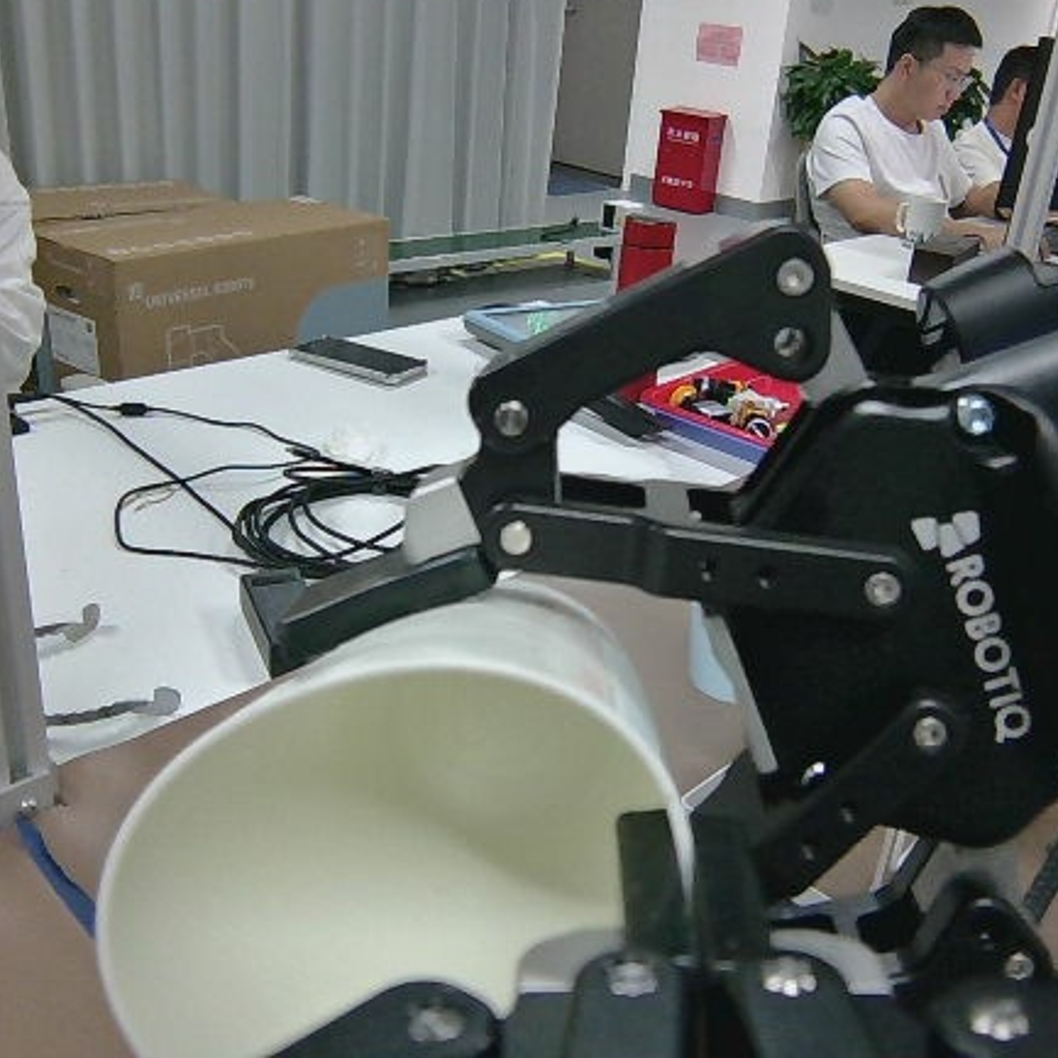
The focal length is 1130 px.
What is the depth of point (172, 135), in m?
3.646
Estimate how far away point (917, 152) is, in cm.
274.9
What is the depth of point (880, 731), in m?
0.180
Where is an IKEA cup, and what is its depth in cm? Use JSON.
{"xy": [399, 819], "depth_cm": 20.9}
